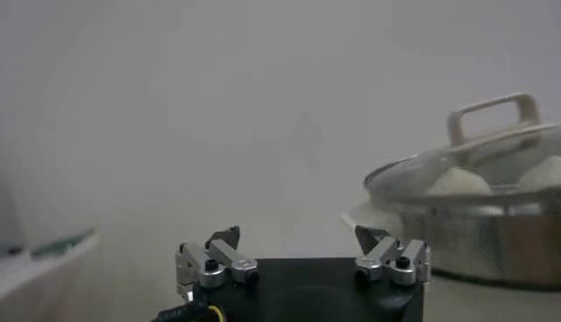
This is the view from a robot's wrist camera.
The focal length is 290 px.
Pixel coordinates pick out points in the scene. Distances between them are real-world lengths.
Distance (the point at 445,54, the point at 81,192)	85.4 centimetres
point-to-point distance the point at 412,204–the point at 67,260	49.2 centimetres
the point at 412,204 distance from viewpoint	25.1 centimetres
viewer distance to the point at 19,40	61.6 centimetres
